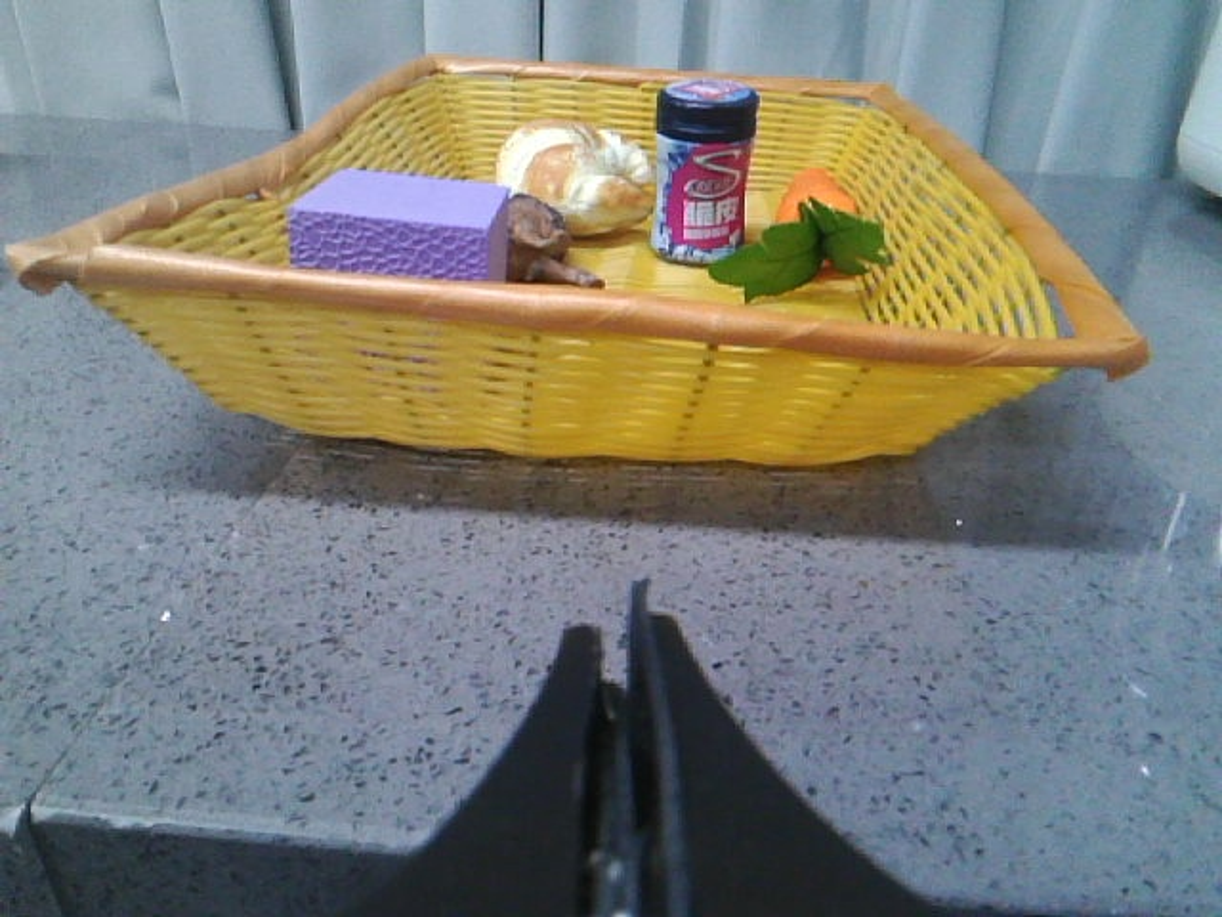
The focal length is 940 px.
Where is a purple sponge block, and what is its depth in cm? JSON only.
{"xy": [367, 220], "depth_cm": 28.1}
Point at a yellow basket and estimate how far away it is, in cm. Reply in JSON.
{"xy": [655, 363], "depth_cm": 24.2}
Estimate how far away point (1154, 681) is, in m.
0.227
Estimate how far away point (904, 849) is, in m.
0.183
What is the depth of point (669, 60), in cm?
69.9
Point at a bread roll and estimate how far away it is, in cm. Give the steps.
Location: (583, 170)
Edge pixels: (518, 129), (644, 216)
Size in pixels = √((644 − 518)² + (216 − 129)²) = 153 px
Real size ≈ 8.0 cm
Depth = focal length × real size / size in pixels = 940 × 8.0 / 153 = 49.2 cm
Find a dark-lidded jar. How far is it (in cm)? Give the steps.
Location: (707, 115)
Edge pixels: (701, 263), (709, 78)
Size in pixels = √((709 − 701)² + (263 − 78)²) = 185 px
Real size ≈ 8.5 cm
Depth = focal length × real size / size in pixels = 940 × 8.5 / 185 = 43.2 cm
